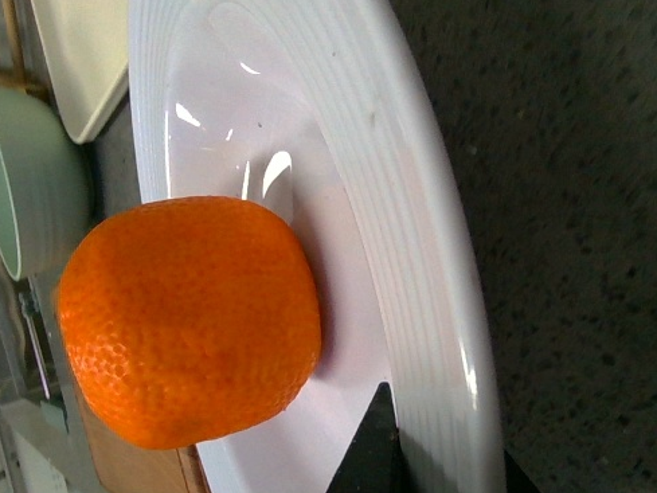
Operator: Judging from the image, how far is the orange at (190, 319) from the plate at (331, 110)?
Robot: 7.0 cm
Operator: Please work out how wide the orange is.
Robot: 6.5 cm
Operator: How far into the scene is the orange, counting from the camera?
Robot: 12.5 cm
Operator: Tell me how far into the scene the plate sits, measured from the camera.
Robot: 7.5 cm
